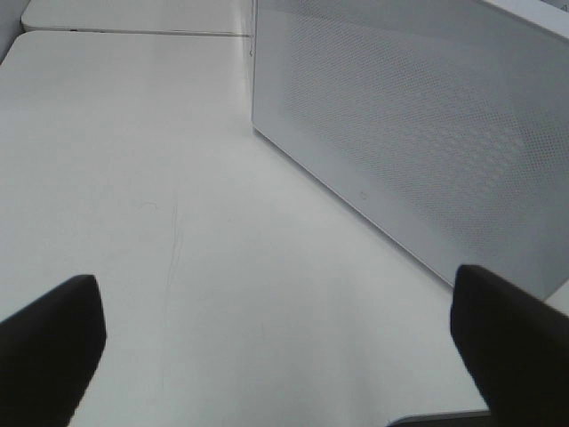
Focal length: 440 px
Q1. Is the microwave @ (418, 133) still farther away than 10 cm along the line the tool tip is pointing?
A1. yes

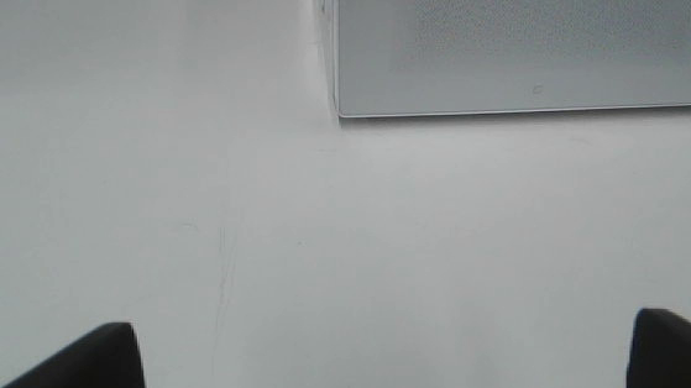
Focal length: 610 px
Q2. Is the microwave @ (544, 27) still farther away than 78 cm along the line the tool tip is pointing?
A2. no

